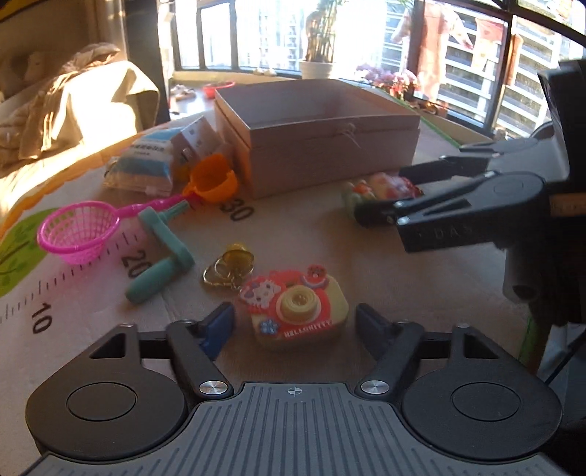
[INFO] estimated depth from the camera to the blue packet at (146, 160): 24.0 cm
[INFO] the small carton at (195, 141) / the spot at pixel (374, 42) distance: 217.2 cm
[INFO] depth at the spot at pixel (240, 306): 16.7 cm
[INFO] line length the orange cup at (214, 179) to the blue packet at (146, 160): 7.8 cm
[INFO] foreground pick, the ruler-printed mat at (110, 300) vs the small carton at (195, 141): the ruler-printed mat
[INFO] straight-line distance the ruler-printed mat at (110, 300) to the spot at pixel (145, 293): 3.5 cm
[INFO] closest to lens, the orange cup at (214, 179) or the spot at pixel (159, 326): the spot at pixel (159, 326)
